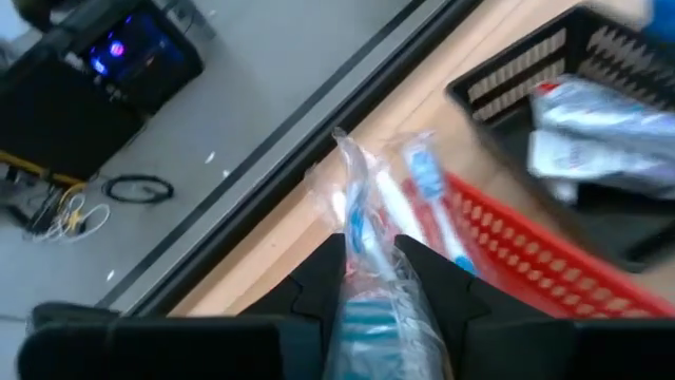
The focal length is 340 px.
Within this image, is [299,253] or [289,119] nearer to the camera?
[299,253]

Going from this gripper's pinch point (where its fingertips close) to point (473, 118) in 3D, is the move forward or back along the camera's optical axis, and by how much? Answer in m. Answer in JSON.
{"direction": "forward", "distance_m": 0.116}

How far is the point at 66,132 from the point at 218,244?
1922 millimetres

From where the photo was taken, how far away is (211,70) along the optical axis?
2022mm

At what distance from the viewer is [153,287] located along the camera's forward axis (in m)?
0.294

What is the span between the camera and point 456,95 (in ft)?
0.779

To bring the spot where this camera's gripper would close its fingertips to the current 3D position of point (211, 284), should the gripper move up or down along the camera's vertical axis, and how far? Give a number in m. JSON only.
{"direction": "down", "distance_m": 0.060}

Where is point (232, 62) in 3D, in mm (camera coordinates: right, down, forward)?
(-630, -762, 1985)

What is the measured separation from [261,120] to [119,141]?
0.896 m

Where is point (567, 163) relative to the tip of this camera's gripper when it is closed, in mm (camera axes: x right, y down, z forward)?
(127, -37, 95)

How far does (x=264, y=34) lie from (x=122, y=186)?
45.61 inches

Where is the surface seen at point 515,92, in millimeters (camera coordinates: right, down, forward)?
(130, -75, 252)

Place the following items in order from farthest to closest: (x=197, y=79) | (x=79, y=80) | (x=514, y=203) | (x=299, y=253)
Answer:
(x=197, y=79) > (x=79, y=80) > (x=299, y=253) > (x=514, y=203)

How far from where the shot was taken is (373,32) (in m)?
1.672

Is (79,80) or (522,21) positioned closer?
(522,21)

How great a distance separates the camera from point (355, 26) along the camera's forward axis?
175.6 cm

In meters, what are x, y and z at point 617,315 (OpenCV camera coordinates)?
(0.131, 0.058, 0.160)

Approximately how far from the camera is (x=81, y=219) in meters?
1.733

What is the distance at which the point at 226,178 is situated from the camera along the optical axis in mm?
1530

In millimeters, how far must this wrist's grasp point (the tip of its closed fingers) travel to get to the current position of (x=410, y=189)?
105

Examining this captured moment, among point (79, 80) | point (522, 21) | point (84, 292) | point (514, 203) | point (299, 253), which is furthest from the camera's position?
point (79, 80)

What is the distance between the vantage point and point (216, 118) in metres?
1.774

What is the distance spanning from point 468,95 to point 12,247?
2537 mm

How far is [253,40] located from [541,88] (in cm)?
208.1

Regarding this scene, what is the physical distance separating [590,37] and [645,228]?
133mm

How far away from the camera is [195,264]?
0.292m

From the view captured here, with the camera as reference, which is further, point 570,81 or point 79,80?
point 79,80
